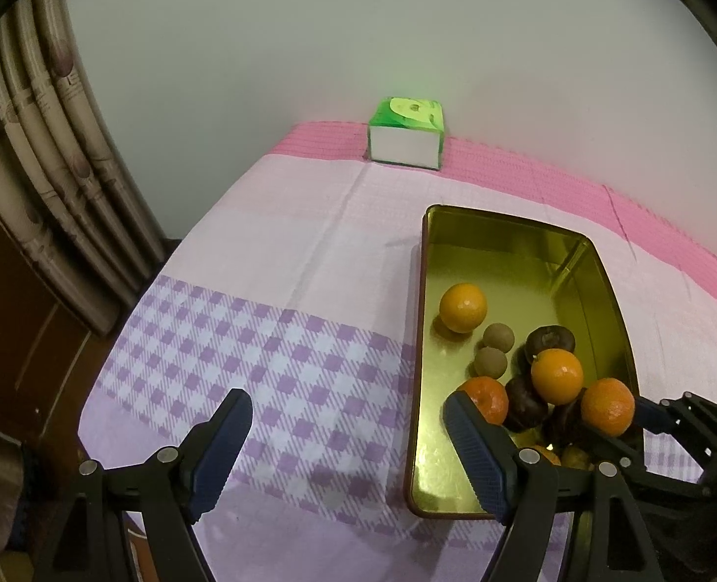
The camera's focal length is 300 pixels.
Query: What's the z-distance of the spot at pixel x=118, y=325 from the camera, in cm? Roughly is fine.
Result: Around 82 cm.
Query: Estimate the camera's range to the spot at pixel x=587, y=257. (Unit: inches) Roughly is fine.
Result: The spot at pixel x=587, y=257 sits about 9 in away.
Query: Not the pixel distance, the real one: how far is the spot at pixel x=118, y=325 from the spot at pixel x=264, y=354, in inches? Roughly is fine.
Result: Roughly 39 in.
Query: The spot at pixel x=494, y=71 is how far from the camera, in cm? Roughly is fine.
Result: That's 32 cm.
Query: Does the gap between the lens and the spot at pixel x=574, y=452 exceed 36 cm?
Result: no
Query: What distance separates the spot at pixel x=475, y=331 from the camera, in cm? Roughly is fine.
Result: Somewhere near 22 cm.
